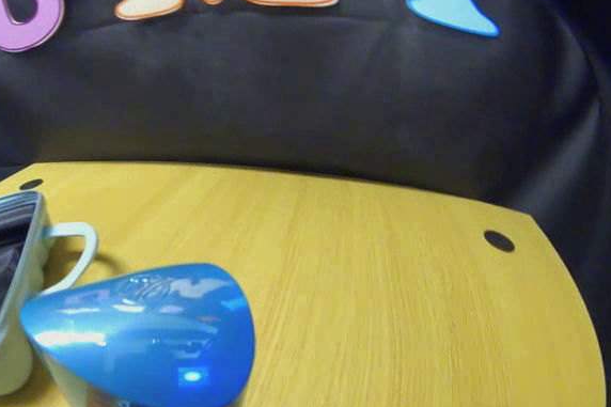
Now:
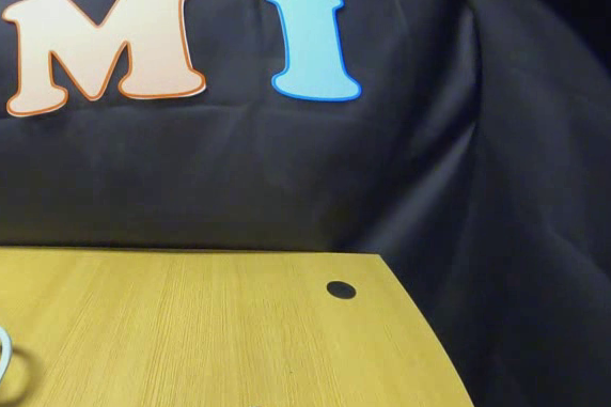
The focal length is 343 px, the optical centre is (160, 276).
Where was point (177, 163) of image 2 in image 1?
[314, 72]
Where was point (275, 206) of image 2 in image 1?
[423, 134]
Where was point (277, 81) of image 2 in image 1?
[412, 4]
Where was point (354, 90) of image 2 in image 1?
[491, 28]
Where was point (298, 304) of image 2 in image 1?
[455, 247]
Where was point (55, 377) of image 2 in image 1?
hidden
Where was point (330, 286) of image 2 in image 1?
[487, 235]
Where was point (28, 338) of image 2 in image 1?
[121, 244]
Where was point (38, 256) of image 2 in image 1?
[151, 172]
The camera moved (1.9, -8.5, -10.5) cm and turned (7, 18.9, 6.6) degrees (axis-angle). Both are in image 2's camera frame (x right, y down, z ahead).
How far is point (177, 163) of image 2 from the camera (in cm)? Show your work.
Same point in image 1: (314, 72)
Lens distortion: too large to triangulate
Depth ≈ 58.9 cm
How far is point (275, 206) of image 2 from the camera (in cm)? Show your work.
Same point in image 1: (423, 134)
Lens distortion: too large to triangulate
Depth ≈ 61.2 cm
